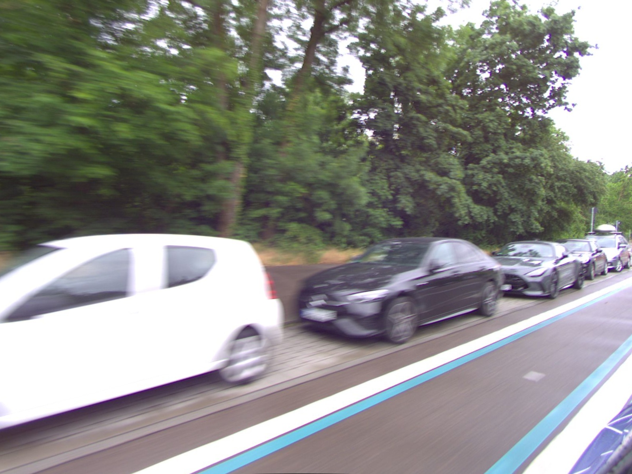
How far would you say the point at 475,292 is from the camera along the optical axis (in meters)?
7.05

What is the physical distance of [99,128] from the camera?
7.78 m

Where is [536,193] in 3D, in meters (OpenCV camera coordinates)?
(12.19, -2.31, 22.16)

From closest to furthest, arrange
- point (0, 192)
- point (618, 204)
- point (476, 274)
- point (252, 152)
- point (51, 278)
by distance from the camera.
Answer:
point (51, 278) → point (476, 274) → point (0, 192) → point (252, 152) → point (618, 204)

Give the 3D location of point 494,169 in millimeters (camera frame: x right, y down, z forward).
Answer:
(10000, -3644, 22311)

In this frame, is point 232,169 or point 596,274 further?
point 596,274

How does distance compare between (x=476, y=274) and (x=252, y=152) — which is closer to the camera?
(x=476, y=274)

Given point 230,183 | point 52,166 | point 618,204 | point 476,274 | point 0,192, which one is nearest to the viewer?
point 476,274

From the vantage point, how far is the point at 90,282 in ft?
10.1

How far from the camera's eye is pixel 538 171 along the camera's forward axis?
24357 mm

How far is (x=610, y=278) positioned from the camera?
46.2 feet

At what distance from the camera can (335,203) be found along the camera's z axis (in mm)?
15302

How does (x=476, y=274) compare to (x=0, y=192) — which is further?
(x=0, y=192)

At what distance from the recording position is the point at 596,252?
47.6 ft

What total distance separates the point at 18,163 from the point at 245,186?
262 inches

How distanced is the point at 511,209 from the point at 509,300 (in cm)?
1512

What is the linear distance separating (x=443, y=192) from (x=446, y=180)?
60 centimetres

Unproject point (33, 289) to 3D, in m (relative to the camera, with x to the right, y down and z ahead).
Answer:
(-2.00, 0.36, 2.71)

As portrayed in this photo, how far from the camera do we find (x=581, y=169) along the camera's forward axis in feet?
80.7

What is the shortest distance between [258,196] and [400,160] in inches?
448

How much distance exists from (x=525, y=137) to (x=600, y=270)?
1313cm

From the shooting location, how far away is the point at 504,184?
68.9 feet

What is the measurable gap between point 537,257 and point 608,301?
176 centimetres
